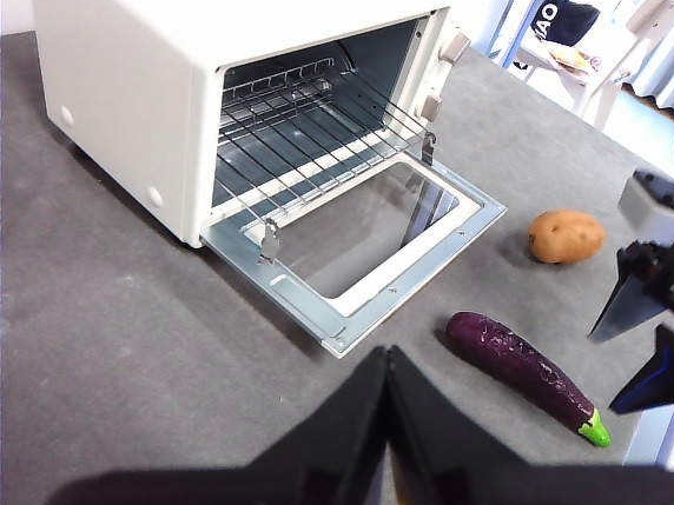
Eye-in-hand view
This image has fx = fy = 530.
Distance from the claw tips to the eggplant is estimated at 15 inches.
